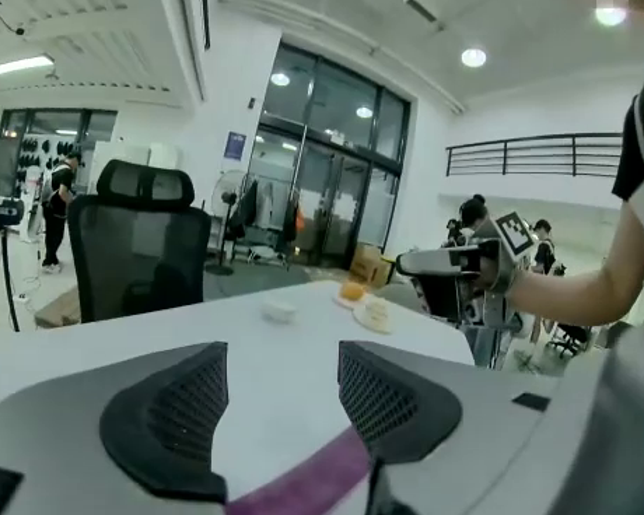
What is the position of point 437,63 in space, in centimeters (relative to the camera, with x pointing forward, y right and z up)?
(347.2, 285.2, 425.8)

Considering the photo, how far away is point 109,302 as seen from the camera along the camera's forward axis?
49.0 cm

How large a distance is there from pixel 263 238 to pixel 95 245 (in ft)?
11.674

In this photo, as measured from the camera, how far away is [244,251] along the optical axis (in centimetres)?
380.2

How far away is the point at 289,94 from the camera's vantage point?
3.560m

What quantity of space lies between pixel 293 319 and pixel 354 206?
4304 millimetres

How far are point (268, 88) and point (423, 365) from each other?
15.918 feet

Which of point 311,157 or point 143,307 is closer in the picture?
point 143,307

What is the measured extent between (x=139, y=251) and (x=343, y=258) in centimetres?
433.9

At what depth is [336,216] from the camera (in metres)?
4.489

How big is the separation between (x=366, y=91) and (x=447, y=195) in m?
3.104

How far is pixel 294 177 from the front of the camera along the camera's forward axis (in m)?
3.959

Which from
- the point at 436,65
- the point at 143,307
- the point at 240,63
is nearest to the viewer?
the point at 143,307

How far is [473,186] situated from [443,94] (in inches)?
101.83

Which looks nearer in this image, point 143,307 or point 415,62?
point 143,307

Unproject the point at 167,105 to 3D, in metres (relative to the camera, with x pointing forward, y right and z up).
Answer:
(2.483, -2.608, 2.640)

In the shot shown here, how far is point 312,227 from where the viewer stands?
4330 mm

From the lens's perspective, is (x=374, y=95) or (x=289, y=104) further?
(x=374, y=95)

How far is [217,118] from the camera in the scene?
296.3 cm

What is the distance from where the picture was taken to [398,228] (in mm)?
4703

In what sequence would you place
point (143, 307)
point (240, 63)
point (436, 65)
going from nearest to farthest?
point (143, 307) < point (240, 63) < point (436, 65)

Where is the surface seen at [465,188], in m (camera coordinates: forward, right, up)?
(4.205, 3.227, 1.445)

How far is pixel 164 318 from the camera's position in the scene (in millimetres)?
401
